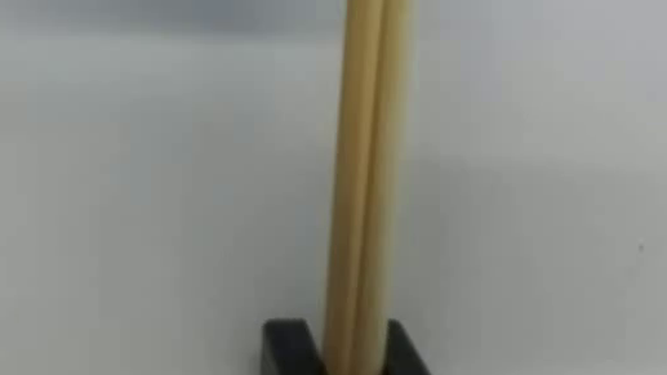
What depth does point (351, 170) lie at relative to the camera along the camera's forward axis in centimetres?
14.3

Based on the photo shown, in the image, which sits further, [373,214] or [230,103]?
[230,103]

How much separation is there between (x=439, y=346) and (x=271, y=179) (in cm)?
4.3

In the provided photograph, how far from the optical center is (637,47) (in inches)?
7.21

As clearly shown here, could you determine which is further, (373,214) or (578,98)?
(578,98)

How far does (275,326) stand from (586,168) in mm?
63

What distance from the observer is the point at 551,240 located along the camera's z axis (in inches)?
7.07

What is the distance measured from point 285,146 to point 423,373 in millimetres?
51

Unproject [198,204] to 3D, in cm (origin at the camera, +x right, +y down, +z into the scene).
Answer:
(-2.5, 0.3, 17.6)

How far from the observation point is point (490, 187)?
18.0 centimetres

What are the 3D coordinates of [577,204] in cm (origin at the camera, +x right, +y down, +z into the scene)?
(4.2, 0.4, 18.0)

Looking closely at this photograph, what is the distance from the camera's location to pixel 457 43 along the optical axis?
0.181 m

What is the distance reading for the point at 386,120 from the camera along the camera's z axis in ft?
0.462

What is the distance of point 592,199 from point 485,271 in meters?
0.022

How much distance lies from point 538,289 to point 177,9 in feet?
0.274

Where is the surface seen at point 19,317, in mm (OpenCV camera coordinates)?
(-59, 25, 172)

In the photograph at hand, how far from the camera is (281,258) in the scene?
177 mm

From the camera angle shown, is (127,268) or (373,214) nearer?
(373,214)

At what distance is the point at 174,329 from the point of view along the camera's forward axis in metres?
0.174

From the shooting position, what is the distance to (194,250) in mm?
176
